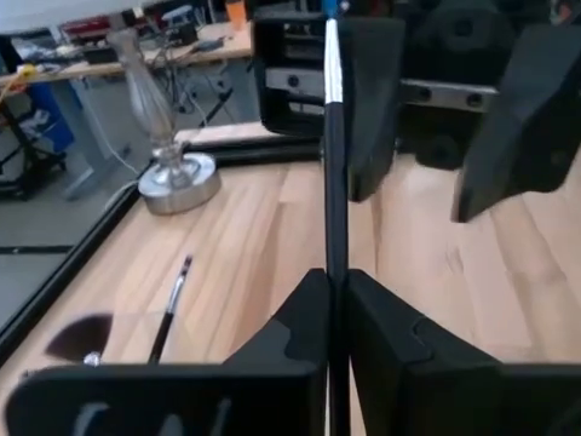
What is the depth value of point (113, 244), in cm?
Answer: It's roughly 56.7cm from the lens.
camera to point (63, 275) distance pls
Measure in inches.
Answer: It's about 20.0in away.
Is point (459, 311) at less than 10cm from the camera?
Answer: no
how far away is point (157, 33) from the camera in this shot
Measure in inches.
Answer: 87.7in or so.
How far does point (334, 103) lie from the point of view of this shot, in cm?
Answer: Estimated at 10.8cm.
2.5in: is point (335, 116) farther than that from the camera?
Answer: yes
